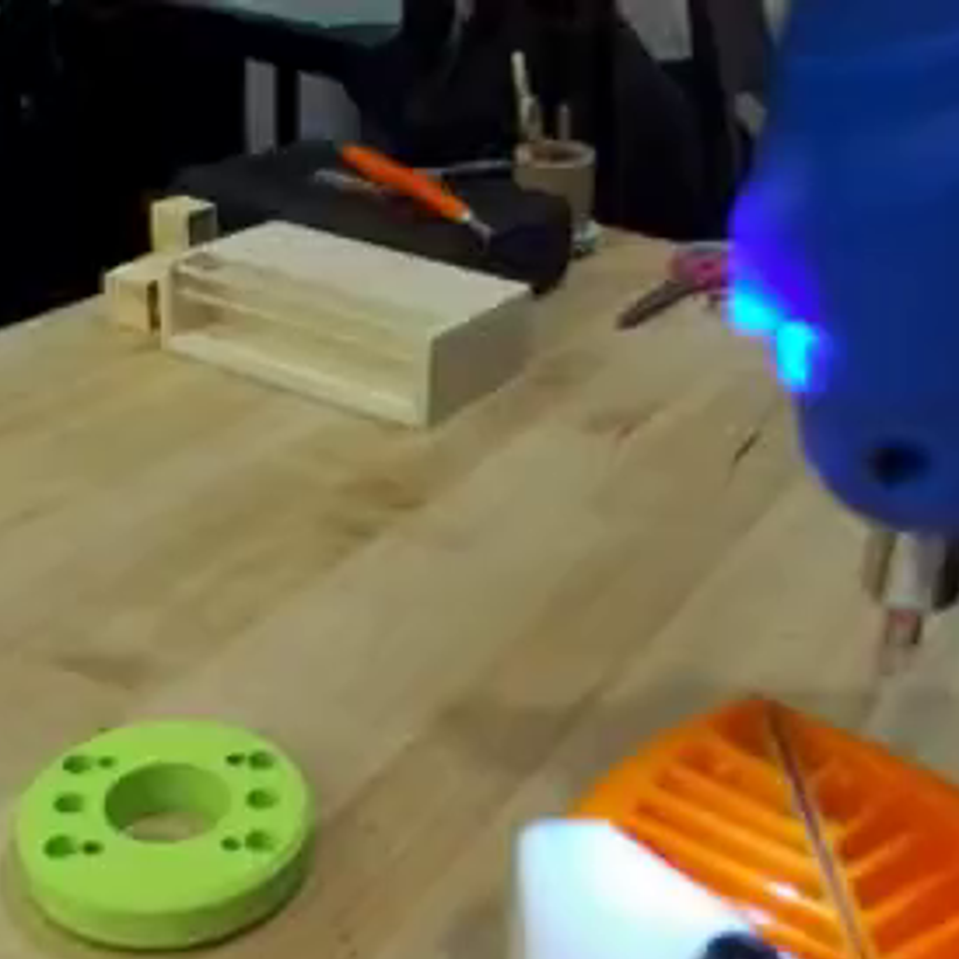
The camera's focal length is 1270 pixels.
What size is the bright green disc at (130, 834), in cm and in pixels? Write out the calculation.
Physical size ≈ 8.5 cm
Edge pixels: (15, 834), (309, 834)
Size in the image = 309 - 15 = 294 px
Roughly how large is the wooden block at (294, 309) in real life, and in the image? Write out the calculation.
Physical size ≈ 21.0 cm
Edge pixels: (172, 277), (520, 369)
Size in the image = sqrt((520 - 172)^2 + (369 - 277)^2) = 360 px
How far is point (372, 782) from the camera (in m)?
0.435
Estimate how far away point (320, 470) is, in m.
0.628
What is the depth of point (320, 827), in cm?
41.5
